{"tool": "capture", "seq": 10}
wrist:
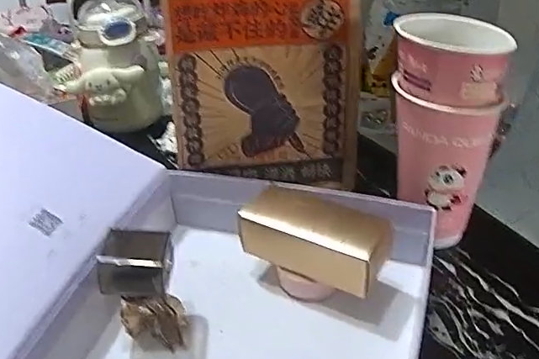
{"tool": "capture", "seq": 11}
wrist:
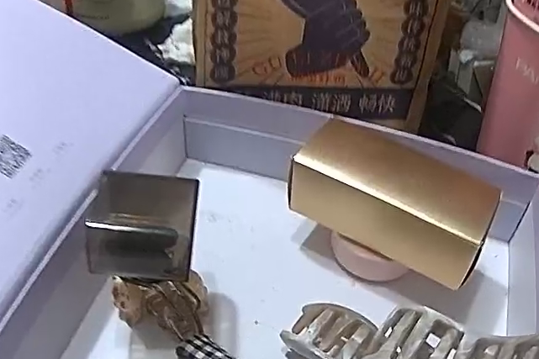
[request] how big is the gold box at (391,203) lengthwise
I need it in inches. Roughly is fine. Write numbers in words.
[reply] Four inches.
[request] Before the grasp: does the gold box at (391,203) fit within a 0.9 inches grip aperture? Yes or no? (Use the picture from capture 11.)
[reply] No.
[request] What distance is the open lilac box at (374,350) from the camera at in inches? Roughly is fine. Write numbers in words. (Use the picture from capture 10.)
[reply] Thirteen inches.
